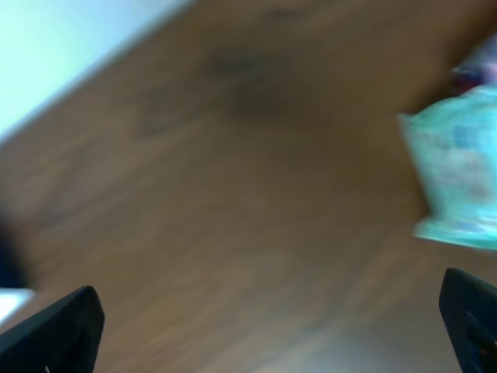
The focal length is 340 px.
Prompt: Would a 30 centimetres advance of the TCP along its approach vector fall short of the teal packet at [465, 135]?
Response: no

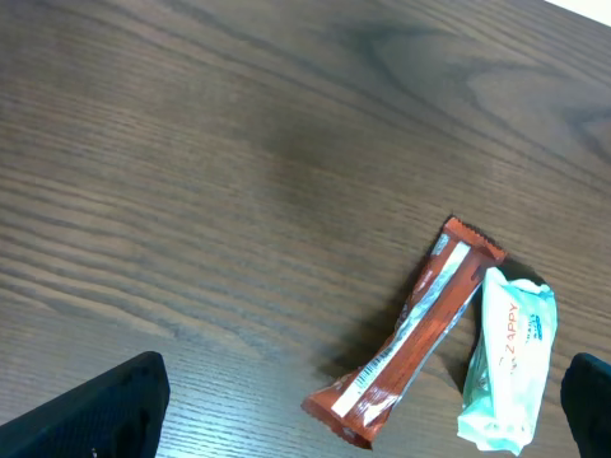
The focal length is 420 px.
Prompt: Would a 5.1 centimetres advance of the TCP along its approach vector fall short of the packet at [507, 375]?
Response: yes

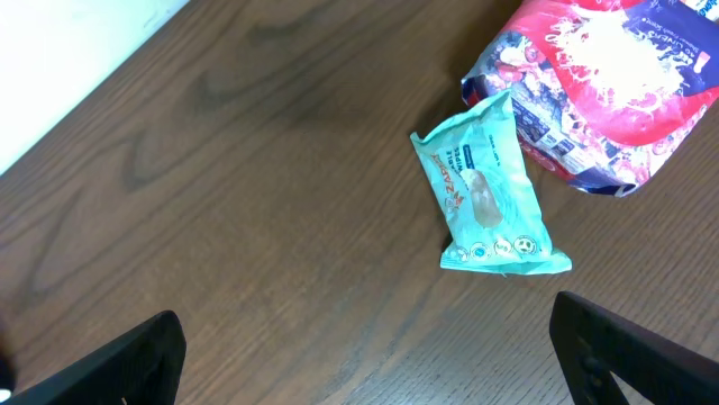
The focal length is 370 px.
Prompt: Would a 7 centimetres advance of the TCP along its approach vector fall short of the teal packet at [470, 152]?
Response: yes

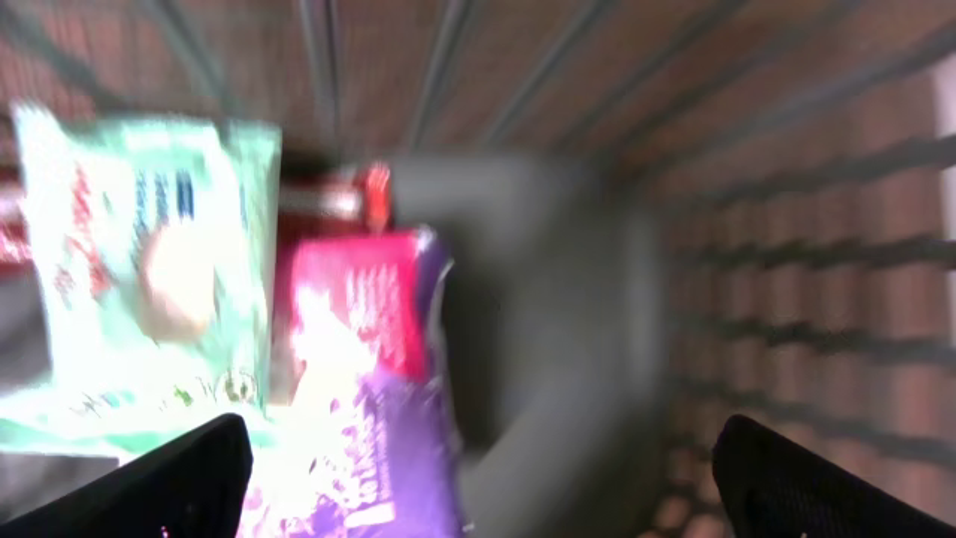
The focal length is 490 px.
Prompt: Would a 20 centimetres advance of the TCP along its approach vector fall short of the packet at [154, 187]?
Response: no

